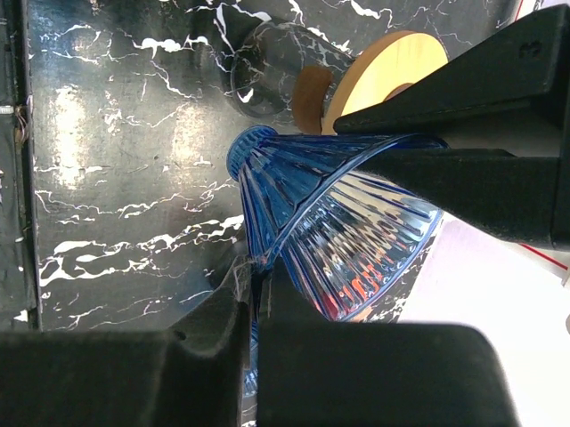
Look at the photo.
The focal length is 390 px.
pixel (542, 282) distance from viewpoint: 26.4 inches.
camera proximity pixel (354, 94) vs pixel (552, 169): Pixel (552, 169).
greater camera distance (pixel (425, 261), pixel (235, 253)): Pixel (425, 261).
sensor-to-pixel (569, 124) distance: 3.5 inches.
